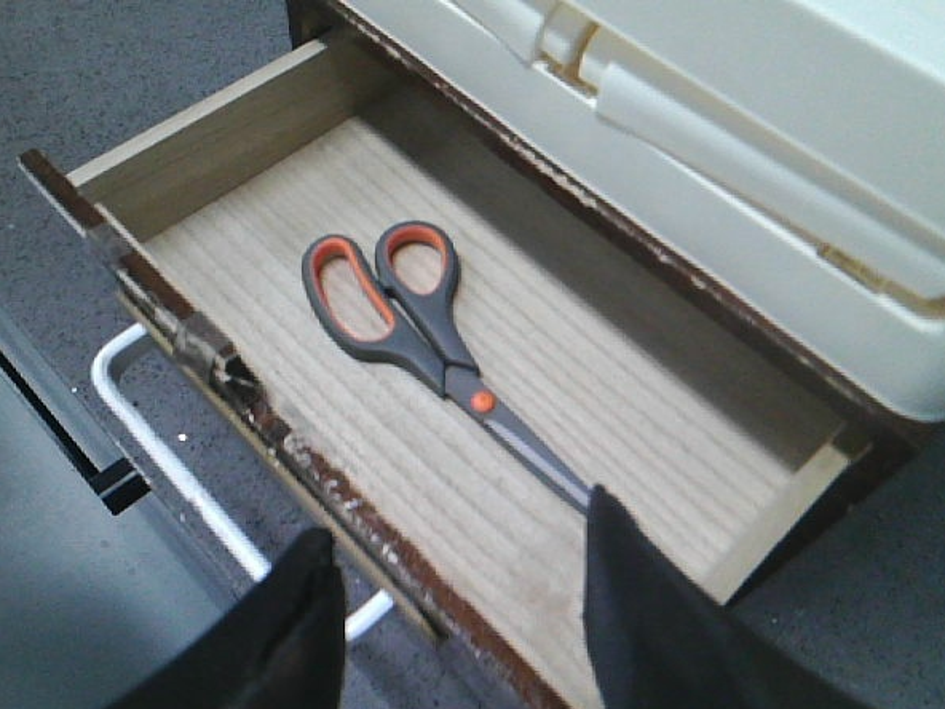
Query: What's the straight-line gap from fingertip to the drawer at (205, 211)? A rough figure will do.
Result: around 34 cm
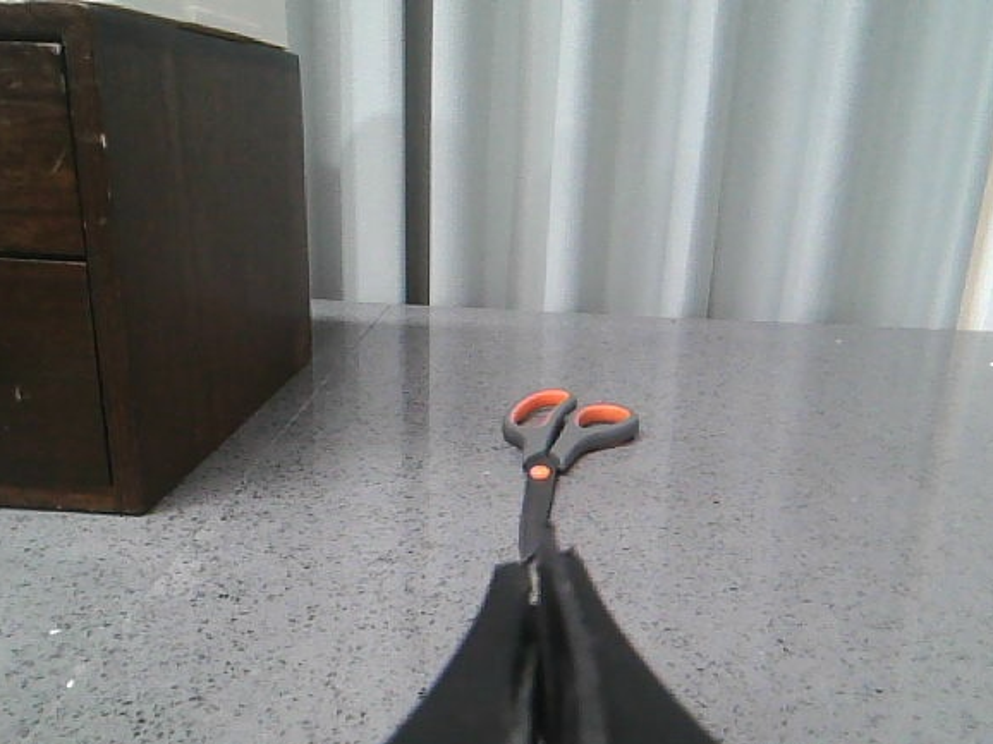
Query: What's the straight-line gap from fingertip to the drawer at (30, 188)? A rough figure will do.
Result: around 31 cm
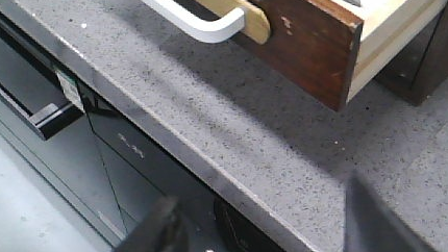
Query: What's the straight-line gap from fingertip to the white handle at (218, 30)? A rough figure will do.
Result: around 22 cm
